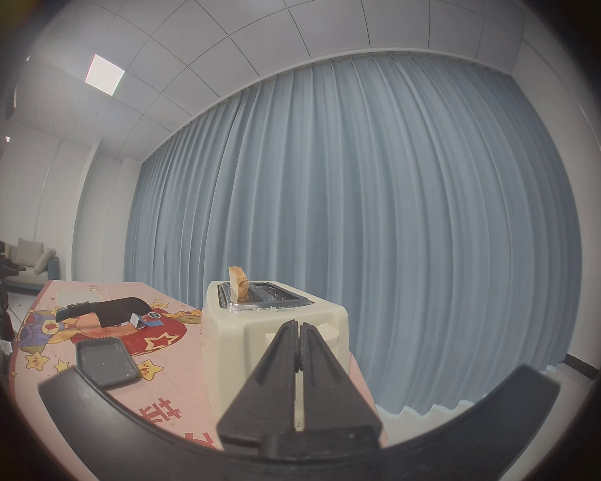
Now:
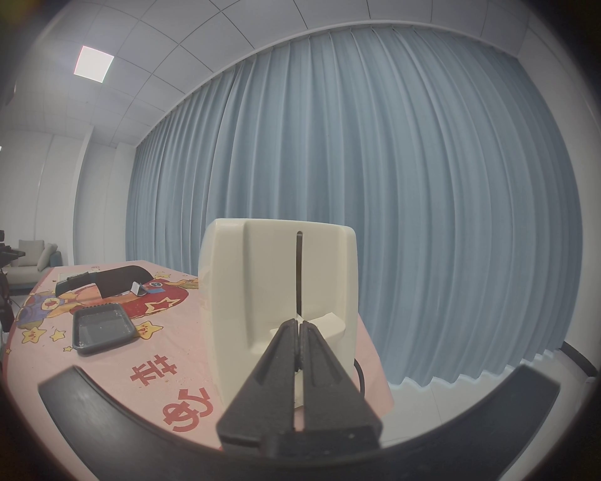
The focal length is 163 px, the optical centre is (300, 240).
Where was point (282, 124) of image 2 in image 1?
[284, 153]
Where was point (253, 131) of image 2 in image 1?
[255, 159]
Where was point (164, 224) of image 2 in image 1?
[164, 243]
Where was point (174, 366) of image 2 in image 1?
[178, 411]
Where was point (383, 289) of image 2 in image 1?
[382, 321]
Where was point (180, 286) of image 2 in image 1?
[178, 319]
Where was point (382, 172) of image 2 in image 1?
[382, 204]
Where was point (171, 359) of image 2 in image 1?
[174, 403]
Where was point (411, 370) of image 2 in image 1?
[410, 399]
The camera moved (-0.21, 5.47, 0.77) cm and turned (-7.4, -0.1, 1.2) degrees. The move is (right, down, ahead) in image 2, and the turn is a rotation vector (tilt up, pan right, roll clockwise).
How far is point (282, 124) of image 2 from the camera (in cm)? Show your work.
Same point in image 1: (284, 153)
Lens distortion: too large to triangulate
Depth ≈ 92.9 cm
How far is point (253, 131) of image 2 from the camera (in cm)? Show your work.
Same point in image 1: (255, 159)
Lens distortion: too large to triangulate
Depth ≈ 105.0 cm
